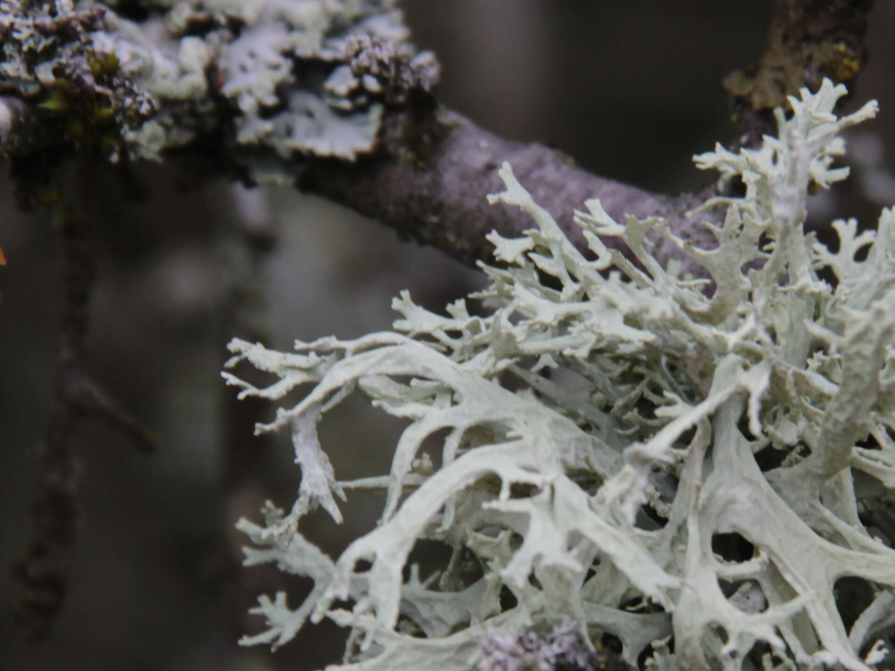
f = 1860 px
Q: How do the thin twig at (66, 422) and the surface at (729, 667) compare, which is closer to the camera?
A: The surface at (729, 667)
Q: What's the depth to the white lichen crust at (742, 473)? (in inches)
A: Approx. 4.1 in
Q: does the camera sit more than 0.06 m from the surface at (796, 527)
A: Yes
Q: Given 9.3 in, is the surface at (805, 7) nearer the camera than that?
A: Yes
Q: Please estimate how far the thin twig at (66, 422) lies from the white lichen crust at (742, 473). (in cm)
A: Approx. 4.8 cm
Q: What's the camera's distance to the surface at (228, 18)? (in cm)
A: Approx. 11.7 cm
